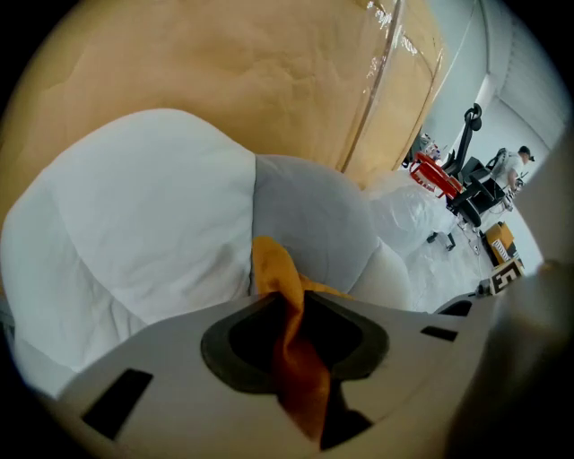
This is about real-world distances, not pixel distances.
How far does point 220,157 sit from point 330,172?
0.468 ft

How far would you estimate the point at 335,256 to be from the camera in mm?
191

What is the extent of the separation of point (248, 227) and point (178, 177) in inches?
3.56

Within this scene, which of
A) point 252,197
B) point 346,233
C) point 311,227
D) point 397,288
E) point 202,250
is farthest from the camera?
point 397,288

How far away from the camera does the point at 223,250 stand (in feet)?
0.450

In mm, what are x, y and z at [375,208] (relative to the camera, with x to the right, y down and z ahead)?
(216, -48, 302)

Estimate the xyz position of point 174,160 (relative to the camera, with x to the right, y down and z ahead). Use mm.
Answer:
(-104, -62, 94)

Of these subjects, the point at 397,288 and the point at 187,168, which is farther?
the point at 397,288

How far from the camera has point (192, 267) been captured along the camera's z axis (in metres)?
0.118

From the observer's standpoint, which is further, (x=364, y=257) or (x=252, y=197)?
(x=364, y=257)

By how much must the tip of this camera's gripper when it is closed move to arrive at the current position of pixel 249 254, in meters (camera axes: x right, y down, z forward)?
(-0.057, -0.020, 0.054)

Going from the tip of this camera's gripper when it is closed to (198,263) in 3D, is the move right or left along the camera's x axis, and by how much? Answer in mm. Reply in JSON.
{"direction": "left", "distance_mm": 101}

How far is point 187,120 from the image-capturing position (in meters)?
0.099

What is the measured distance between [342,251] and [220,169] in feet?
0.624

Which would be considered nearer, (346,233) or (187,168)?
(187,168)

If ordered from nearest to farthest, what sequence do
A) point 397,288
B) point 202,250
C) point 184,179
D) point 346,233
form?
point 184,179 → point 202,250 → point 346,233 → point 397,288

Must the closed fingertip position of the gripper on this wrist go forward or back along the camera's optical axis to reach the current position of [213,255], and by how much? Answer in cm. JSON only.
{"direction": "forward", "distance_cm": 2.1}

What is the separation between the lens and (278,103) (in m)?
0.167

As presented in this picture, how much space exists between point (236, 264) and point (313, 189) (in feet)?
0.430

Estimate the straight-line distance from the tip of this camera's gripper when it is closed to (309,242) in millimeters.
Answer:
74

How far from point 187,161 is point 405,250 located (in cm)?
49.2

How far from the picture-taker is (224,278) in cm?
14.3

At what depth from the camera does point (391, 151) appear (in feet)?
1.264

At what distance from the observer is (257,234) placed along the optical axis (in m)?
0.164

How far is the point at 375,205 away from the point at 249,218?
303 millimetres

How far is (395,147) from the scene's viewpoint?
378mm

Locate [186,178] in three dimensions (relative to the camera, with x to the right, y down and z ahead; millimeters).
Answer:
(-93, -45, 103)
